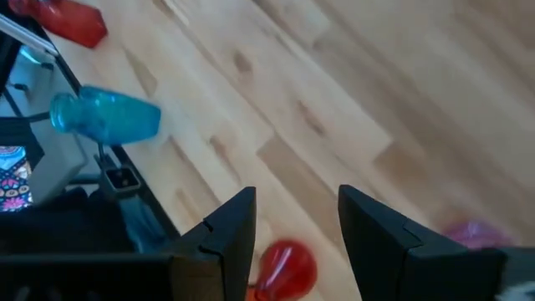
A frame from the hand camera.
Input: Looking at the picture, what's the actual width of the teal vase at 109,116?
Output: About 6.5 centimetres
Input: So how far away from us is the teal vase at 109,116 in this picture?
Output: About 33.6 centimetres
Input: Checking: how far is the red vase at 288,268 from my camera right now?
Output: About 29.8 centimetres
